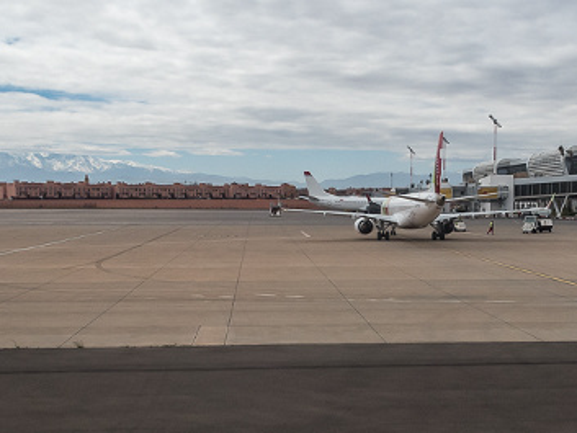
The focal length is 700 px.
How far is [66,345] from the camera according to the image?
1302cm

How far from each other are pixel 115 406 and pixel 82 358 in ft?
9.96

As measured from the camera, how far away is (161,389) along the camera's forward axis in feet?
32.4

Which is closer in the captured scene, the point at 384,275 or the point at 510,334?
the point at 510,334

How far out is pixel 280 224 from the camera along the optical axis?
7656cm

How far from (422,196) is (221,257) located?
14.9 meters

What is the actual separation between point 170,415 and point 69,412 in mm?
1283

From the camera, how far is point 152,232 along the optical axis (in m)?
58.5

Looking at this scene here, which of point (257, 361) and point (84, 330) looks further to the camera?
point (84, 330)

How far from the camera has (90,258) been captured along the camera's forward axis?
3315cm

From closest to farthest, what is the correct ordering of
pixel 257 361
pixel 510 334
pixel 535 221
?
pixel 257 361, pixel 510 334, pixel 535 221

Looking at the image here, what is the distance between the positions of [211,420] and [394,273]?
17.6 metres

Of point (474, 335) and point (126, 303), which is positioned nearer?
point (474, 335)

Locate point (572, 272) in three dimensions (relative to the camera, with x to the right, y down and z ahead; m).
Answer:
(10.87, 2.13, 25.86)

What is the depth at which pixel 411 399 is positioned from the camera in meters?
9.10

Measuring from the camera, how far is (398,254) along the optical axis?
34494 mm

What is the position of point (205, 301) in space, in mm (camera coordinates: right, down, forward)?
(-2172, 2243, 18671)

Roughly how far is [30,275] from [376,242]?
23601mm

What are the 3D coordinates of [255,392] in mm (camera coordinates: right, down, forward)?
(-435, 2409, 9599)

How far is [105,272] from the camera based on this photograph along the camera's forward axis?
88.4ft

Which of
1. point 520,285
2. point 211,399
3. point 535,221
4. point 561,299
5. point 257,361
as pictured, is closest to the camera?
point 211,399

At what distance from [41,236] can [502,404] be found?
4980 centimetres

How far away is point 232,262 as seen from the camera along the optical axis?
101 feet
